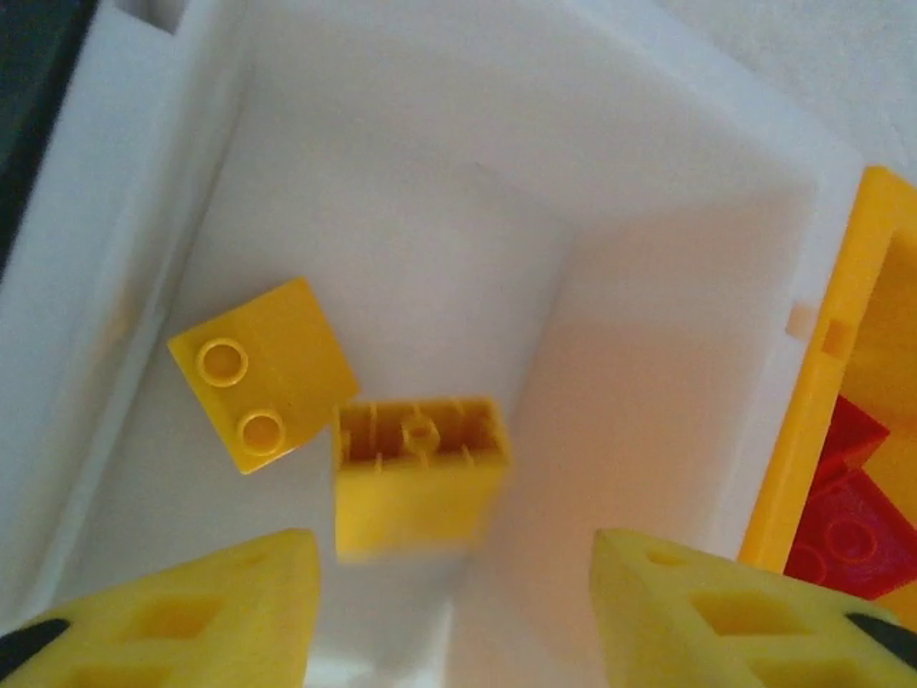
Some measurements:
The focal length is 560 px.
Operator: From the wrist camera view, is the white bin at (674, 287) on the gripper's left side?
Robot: No.
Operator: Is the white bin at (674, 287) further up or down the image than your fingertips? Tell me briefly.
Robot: In the image, the white bin at (674, 287) appears further up.
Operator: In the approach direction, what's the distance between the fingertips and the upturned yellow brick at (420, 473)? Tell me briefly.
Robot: The upturned yellow brick at (420, 473): 2.7 cm.
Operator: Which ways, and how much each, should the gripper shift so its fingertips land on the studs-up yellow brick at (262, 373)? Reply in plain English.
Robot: 4.2 cm left, 1.2 cm up and 4.2 cm forward in the gripper frame.
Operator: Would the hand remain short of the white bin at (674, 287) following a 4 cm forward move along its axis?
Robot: Yes.
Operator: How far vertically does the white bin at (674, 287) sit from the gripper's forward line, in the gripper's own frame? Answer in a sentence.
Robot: Shift 2.8 cm up to line up.
